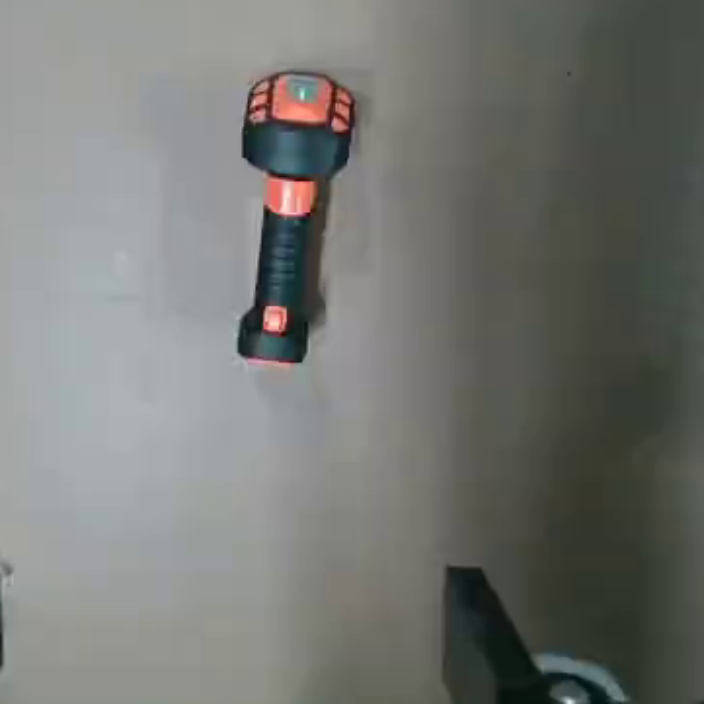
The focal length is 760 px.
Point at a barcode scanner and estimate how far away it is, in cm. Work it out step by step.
Pixel: (283, 227)
Endpoints: (282, 364), (303, 72)
Size in pixels = √((303 - 282)² + (364 - 72)²) = 293 px
Physical size ≈ 19.3 cm
Distance from the camera = focal length × physical size / size in pixels = 760 × 19.3 / 293 = 50.1 cm
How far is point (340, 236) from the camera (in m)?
0.559
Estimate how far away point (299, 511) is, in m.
0.608
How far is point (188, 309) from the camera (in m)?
0.574
